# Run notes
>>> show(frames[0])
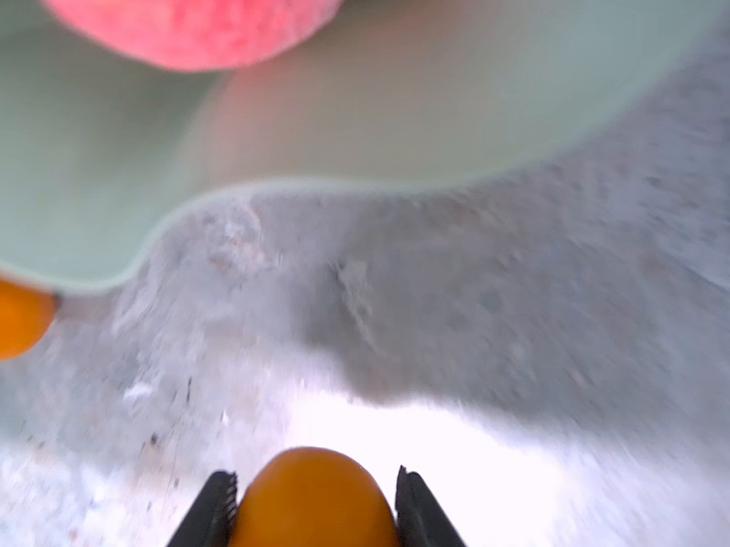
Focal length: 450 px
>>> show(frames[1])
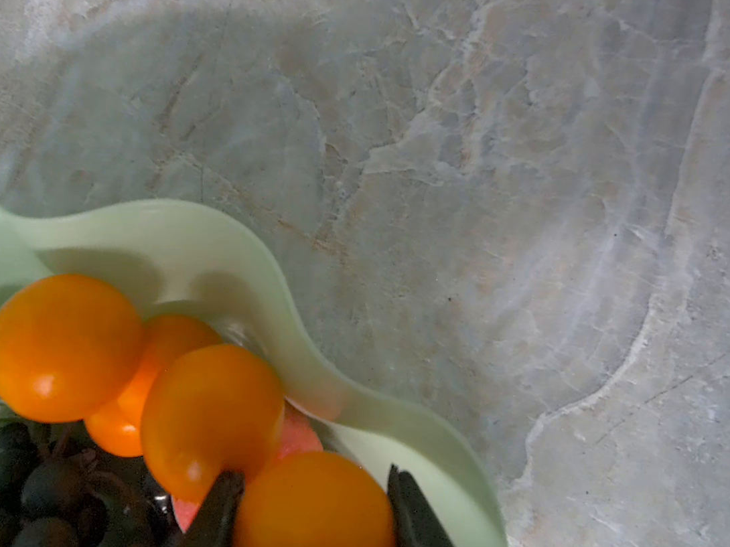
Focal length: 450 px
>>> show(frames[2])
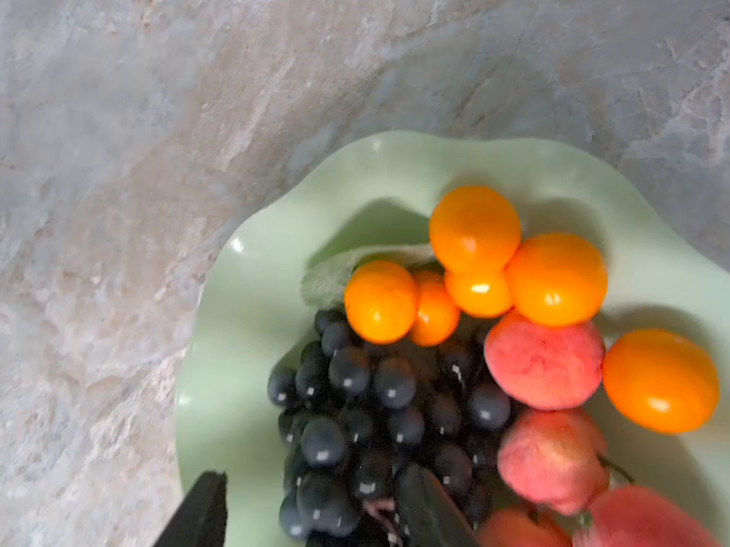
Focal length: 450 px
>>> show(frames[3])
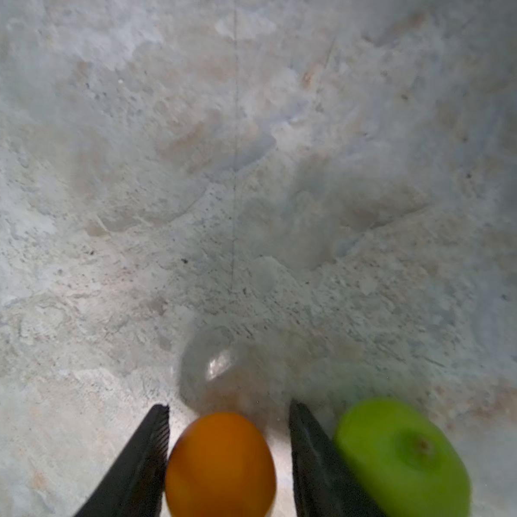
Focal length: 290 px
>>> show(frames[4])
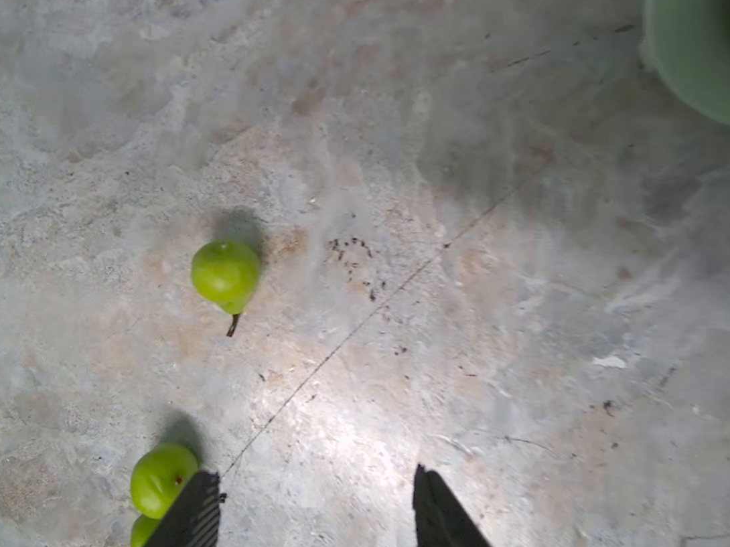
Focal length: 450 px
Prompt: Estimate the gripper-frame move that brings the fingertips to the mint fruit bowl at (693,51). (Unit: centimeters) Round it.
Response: right: 10, up: 8, forward: 7

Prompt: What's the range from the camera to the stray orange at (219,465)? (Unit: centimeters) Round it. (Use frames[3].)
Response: 8

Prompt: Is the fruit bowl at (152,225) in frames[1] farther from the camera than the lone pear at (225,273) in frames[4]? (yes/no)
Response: No.

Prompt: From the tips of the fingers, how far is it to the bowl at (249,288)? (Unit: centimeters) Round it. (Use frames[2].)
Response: 12

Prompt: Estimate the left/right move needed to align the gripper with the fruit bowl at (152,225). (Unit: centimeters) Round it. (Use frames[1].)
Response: left: 4

